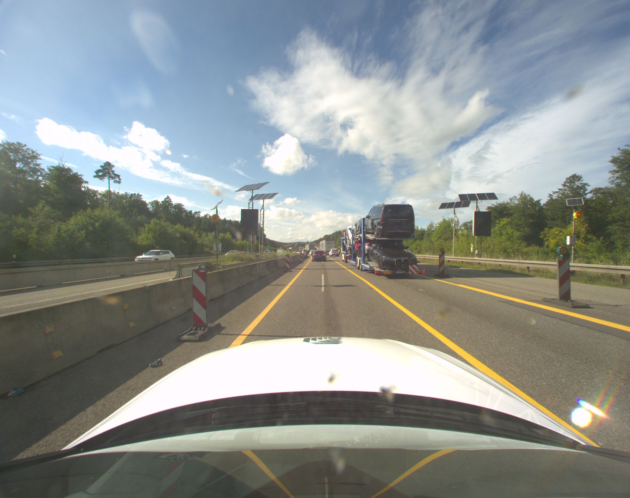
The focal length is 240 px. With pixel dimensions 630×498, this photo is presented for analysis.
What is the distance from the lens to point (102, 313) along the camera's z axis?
3776 mm

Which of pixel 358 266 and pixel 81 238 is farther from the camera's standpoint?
pixel 81 238

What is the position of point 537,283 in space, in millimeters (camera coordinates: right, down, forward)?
(8747, 1420, 9440)

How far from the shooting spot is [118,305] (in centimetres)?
409

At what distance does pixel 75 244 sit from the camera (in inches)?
979

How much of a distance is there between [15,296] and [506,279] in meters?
18.9

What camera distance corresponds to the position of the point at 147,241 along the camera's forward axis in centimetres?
3873

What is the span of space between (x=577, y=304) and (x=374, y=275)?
8.01 meters

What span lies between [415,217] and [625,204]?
64.2 metres

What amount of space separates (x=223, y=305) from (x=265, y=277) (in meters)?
9.00

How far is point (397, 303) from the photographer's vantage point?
6.43 metres

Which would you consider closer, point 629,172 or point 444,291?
point 444,291

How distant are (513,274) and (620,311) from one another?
849 centimetres

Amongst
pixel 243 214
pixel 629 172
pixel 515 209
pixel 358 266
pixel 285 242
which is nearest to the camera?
pixel 285 242

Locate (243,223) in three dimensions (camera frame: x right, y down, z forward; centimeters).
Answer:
(-611, -189, 1898)

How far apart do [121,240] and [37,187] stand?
1758 inches

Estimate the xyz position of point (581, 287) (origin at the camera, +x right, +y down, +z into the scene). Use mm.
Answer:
(9470, 1407, 8515)

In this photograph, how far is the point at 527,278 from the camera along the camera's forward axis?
36.2 feet

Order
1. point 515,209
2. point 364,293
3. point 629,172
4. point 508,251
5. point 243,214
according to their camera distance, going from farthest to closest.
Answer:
point 515,209 → point 629,172 → point 508,251 → point 243,214 → point 364,293

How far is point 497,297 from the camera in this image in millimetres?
7005

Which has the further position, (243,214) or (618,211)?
(618,211)

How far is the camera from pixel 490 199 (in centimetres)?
1954

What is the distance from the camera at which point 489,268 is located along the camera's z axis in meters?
15.1
